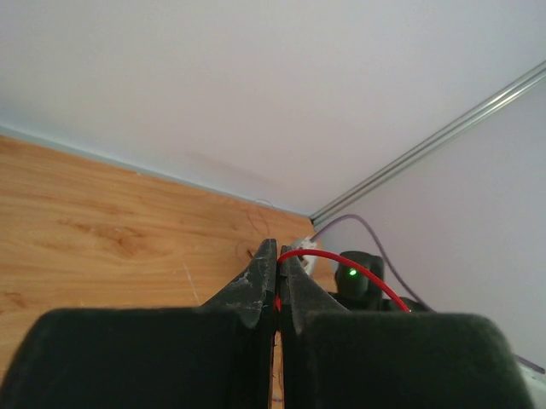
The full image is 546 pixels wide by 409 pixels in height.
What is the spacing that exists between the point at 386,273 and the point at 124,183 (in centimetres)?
77.7

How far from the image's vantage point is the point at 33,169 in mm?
465

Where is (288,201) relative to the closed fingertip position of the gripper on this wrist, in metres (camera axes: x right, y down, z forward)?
(0.032, -0.037, 0.856)

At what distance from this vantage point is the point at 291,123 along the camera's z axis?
703mm

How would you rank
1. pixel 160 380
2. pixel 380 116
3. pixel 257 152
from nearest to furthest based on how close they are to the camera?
pixel 160 380
pixel 257 152
pixel 380 116

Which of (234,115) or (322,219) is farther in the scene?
(322,219)

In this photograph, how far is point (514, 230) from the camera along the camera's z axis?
0.841m

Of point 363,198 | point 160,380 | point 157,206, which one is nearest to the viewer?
point 160,380

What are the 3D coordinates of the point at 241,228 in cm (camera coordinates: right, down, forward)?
(-8.5, 5.0, 78.1)

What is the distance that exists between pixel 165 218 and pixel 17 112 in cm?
26.9

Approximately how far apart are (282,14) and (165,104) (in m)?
0.232

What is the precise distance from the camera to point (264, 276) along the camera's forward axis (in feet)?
0.330

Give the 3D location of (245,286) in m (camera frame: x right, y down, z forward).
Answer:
(-0.009, 0.022, 0.093)

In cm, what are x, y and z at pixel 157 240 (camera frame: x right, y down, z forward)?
(-20.6, 5.7, 56.8)

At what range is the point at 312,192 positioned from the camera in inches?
39.89

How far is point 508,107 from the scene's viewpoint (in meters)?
0.896

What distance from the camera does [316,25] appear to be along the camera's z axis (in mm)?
523

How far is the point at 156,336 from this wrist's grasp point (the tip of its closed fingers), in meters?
0.117

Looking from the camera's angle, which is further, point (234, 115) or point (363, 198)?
point (363, 198)

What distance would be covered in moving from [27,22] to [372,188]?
0.926 metres

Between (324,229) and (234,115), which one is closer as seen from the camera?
(234,115)

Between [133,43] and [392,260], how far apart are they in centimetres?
86.9

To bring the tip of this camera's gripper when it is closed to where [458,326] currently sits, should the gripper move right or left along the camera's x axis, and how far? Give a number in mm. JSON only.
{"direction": "right", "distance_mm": 19}

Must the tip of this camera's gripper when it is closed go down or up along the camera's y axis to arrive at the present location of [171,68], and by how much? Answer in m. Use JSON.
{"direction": "up", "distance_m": 0.227}

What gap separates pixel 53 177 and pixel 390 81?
0.650m

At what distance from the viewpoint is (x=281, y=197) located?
3.165 ft

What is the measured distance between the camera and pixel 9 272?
1.235ft
